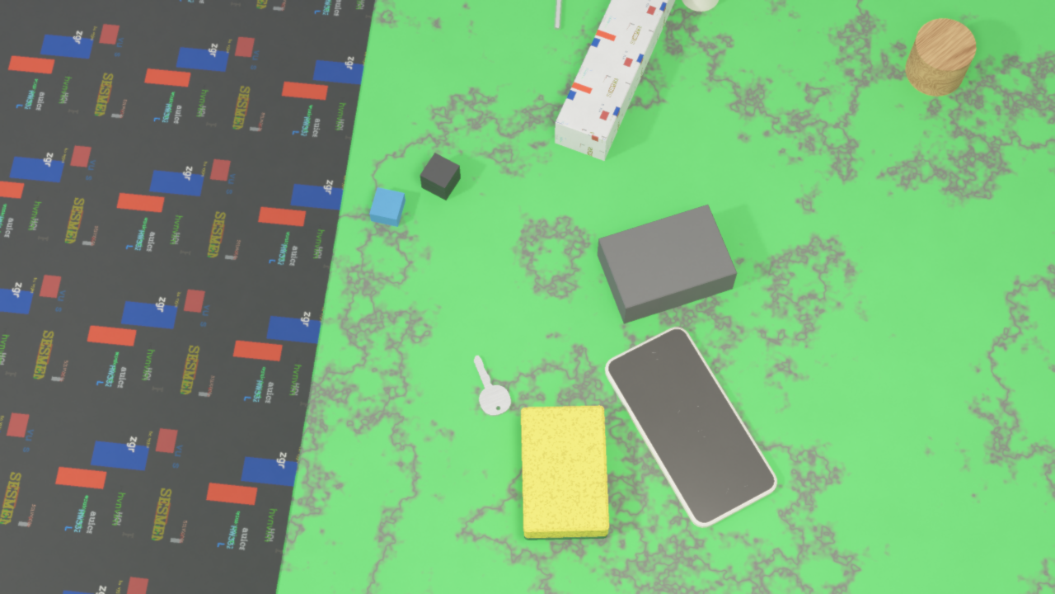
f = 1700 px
Operator: Could you estimate how far the key at x=491, y=393 is from the camera?
Robot: approximately 1.35 m
Operator: Guess how far the cube at x=440, y=176 is from the lens.
Robot: approximately 1.40 m
Operator: Compute the depth of the block at x=387, y=207 in camera coordinates.
Robot: approximately 1.40 m
